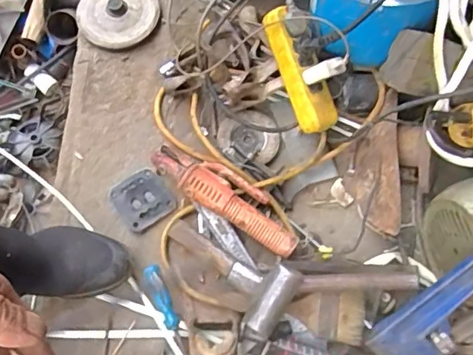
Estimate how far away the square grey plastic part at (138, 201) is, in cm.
78.6
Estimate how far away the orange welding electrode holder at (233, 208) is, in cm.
73.2
